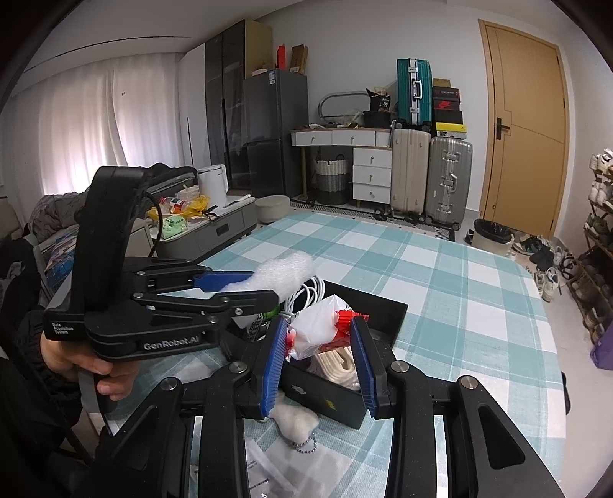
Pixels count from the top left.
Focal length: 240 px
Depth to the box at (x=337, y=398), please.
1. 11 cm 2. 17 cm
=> 2
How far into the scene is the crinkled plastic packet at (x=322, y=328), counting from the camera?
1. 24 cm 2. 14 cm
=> 2
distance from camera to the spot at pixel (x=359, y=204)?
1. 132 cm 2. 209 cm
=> 2
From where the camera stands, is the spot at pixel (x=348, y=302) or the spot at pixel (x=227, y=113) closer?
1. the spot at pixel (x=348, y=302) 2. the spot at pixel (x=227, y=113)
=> 1
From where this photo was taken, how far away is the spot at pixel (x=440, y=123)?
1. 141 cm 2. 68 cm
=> 1
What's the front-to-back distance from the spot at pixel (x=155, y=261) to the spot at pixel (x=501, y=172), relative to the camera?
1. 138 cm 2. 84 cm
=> 1
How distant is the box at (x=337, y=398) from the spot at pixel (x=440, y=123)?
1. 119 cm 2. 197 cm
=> 2
